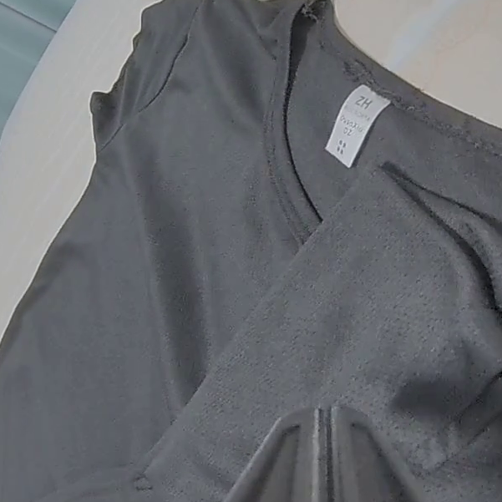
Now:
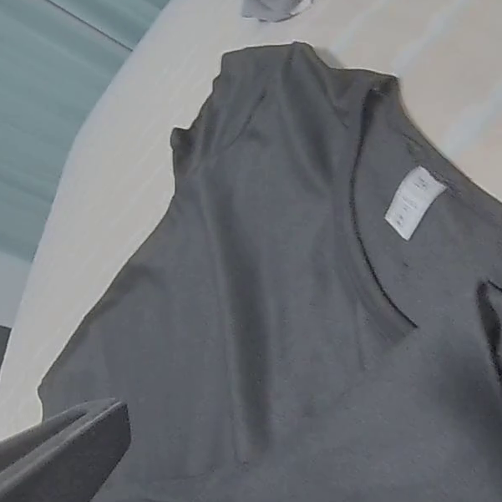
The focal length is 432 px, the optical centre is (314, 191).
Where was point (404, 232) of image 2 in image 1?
[346, 159]
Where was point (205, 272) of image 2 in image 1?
[132, 239]
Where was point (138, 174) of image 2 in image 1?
[63, 149]
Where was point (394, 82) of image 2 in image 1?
[326, 2]
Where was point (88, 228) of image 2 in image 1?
[19, 215]
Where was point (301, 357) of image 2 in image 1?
[239, 319]
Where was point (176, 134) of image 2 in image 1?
[97, 99]
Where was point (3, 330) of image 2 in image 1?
out of view
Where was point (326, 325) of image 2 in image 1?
[264, 278]
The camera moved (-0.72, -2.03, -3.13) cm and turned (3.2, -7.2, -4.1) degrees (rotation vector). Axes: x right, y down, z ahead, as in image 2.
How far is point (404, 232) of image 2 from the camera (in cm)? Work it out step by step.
Same point in image 1: (346, 159)
Lens distortion: small
With the camera's turn undone = (346, 159) rotated by (-3.2, 7.2, 4.1) degrees = (403, 187)
Shift in y = 187 - 232 = -45 px
Pixels from centre = 187 - 191 = -4 px
Depth = (focal length × move down - pixels from centre × move ahead) / shift = (432 × (-2.03) - (-4) × (-3.13)) / (-45) = (-876.96 - 12.52) / (-45) = -889.48 / (-45) = 19.8 cm
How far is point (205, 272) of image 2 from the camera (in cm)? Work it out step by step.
Same point in image 1: (132, 239)
Lens distortion: too large to triangulate
Depth ≈ 31.3 cm
